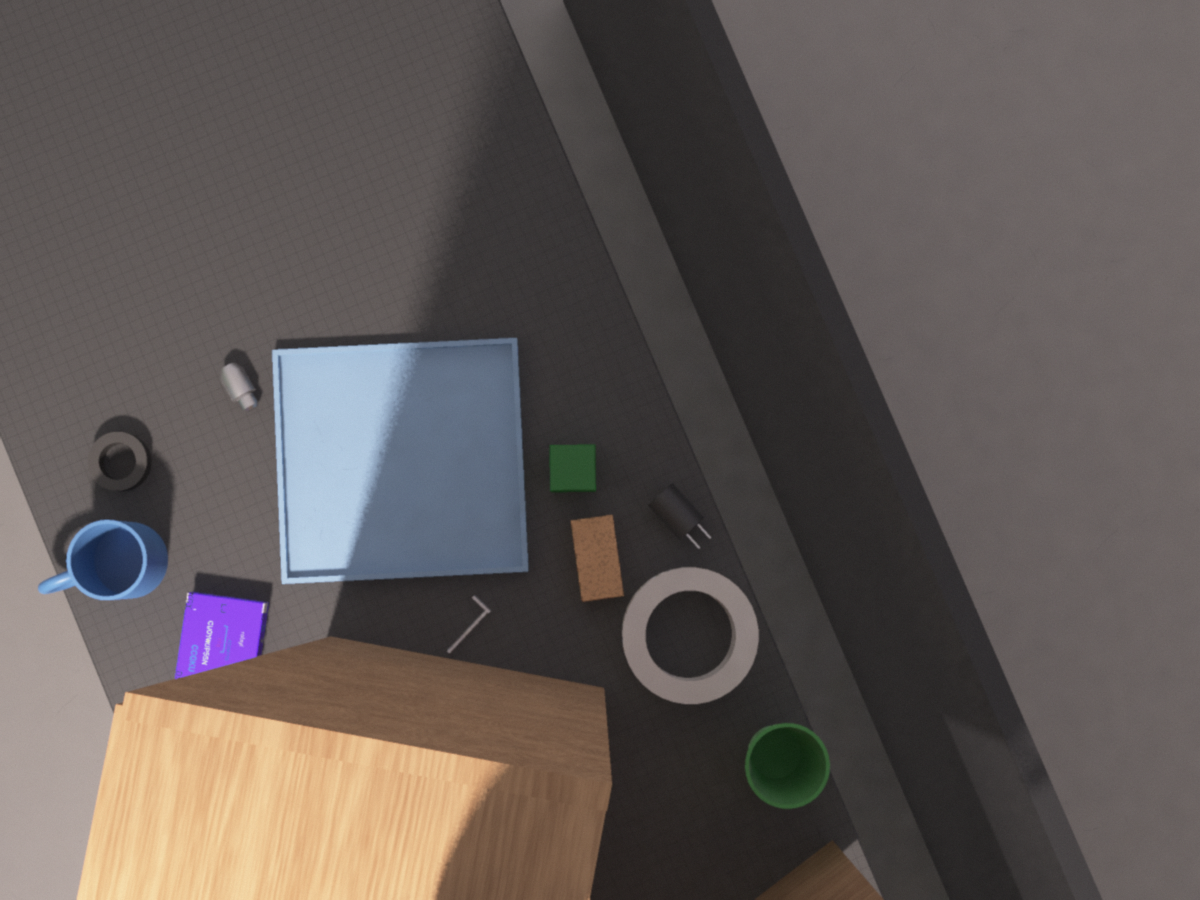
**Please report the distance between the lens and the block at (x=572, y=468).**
1.68 metres.

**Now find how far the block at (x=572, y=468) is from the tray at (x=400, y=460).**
0.15 metres.

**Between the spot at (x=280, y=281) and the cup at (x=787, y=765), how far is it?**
0.61 metres.

